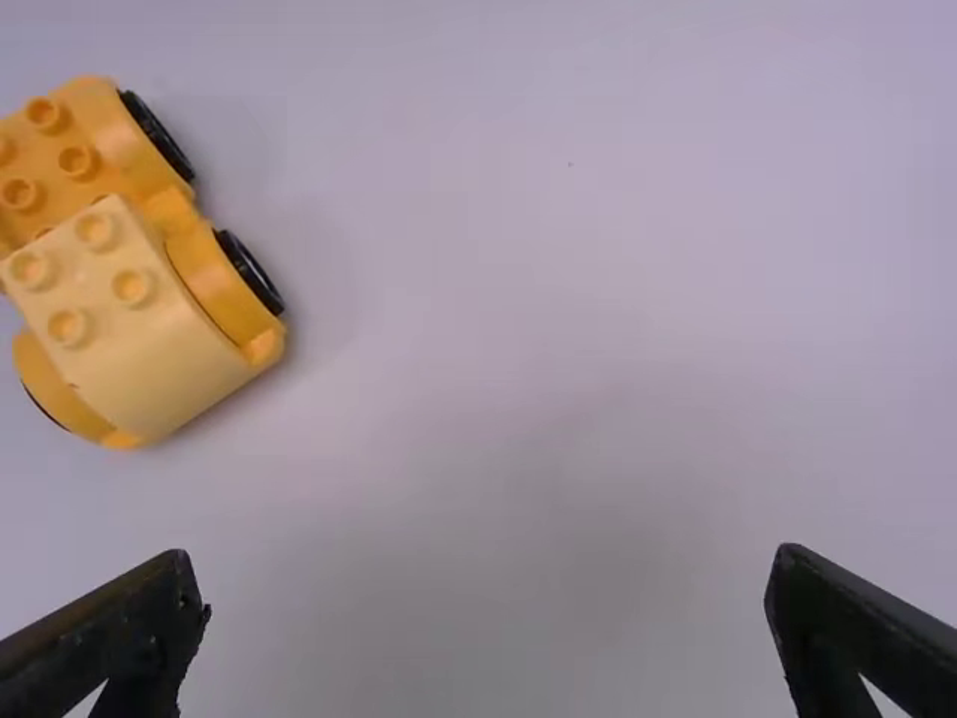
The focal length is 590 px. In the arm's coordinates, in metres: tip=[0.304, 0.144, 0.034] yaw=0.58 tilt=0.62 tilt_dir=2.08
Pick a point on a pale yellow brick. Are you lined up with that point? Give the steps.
Pale yellow brick: at (99, 278)
Spot straight below the gripper: (471, 531)
Offset right in the picture ≈ -0.086 m
Offset up in the picture ≈ 0.061 m
Picture right, in the arm's axes = (cos(yaw), sin(yaw)) = (cos(0.58), sin(0.58)) = (0.836, 0.548)
Picture up, in the arm's axes = (-sin(yaw), cos(yaw)) = (-0.548, 0.836)
Move = offset right × picture right + offset up × picture up = -0.086 × (0.836, 0.548) + 0.061 × (-0.548, 0.836) = (-0.105, 0.004) m
Goal = tip + move = (0.304, 0.144) + (-0.105, 0.004) = (0.199, 0.148) m
Length of the move = √((-0.105)² + 0.004²) = 0.105 m
Lined up (within 0.02 m)? 0.105 ≥ 0.02, so no
